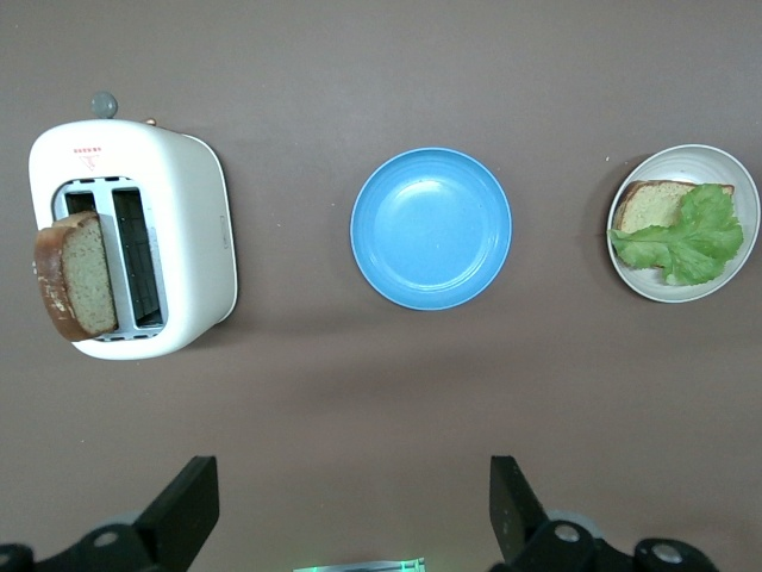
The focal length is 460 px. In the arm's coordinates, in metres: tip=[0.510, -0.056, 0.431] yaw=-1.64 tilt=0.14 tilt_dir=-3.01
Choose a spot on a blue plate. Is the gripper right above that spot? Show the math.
Blue plate: pixel (432, 225)
Spot straight below the gripper: (367, 266)
Gap right in the picture ≈ 0.084 m
Gap up in the picture ≈ 0.047 m
Picture right, in the arm's axes = (cos(yaw), sin(yaw)) = (cos(-1.64), sin(-1.64)) = (-0.069, -0.998)
Picture up, in the arm's axes = (-sin(yaw), cos(yaw)) = (0.998, -0.069)
Move = gap right × picture right + gap up × picture up = 0.084 × (-0.069, -0.998) + 0.047 × (0.998, -0.069) = (0.041, -0.087) m
Target = tip + move = (0.510, -0.056) + (0.041, -0.087) = (0.551, -0.143) m
Length of the move = √(0.041² + (-0.087)²) = 0.096 m
Lined up (within 0.02 m)? 0.096 ≥ 0.02, so no
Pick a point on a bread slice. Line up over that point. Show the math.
Bread slice: pixel (69, 253)
Spot straight below the gripper: (367, 266)
Gap right in the picture ≈ -0.237 m
Gap up in the picture ≈ 0.051 m
Picture right, in the arm's axes = (cos(yaw), sin(yaw)) = (cos(-1.64), sin(-1.64)) = (-0.069, -0.998)
Picture up, in the arm's axes = (-sin(yaw), cos(yaw)) = (0.998, -0.069)
Move = gap right × picture right + gap up × picture up = -0.237 × (-0.069, -0.998) + 0.051 × (0.998, -0.069) = (0.067, 0.233) m
Target = tip + move = (0.510, -0.056) + (0.067, 0.233) = (0.577, 0.177) m
Length of the move = √(0.067² + 0.233²) = 0.242 m
Lined up before moving (within 0.02 m)? 0.242 ≥ 0.02, so no
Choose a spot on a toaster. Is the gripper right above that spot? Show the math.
Toaster: pixel (151, 181)
Spot straight below the gripper: (367, 266)
Gap right in the picture ≈ -0.189 m
Gap up in the picture ≈ 0.106 m
Picture right, in the arm's axes = (cos(yaw), sin(yaw)) = (cos(-1.64), sin(-1.64)) = (-0.069, -0.998)
Picture up, in the arm's axes = (-sin(yaw), cos(yaw)) = (0.998, -0.069)
Move = gap right × picture right + gap up × picture up = -0.189 × (-0.069, -0.998) + 0.106 × (0.998, -0.069) = (0.119, 0.181) m
Target = tip + move = (0.510, -0.056) + (0.119, 0.181) = (0.629, 0.125) m
Length of the move = √(0.119² + 0.181²) = 0.217 m
Lined up (within 0.02 m)? 0.217 ≥ 0.02, so no
